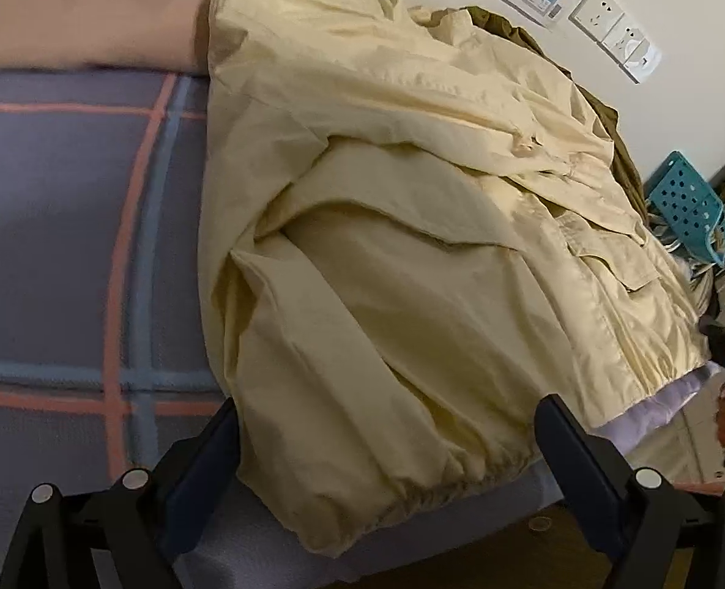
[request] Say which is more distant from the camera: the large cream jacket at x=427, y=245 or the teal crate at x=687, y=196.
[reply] The teal crate.
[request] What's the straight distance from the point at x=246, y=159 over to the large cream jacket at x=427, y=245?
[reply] About 7.2 centimetres.
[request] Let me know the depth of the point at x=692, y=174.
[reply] About 66.3 centimetres.
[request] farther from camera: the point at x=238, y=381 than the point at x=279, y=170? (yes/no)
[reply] No.
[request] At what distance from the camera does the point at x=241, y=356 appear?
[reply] About 10.1 centimetres.
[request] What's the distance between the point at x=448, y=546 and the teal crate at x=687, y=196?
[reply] About 105.4 centimetres.
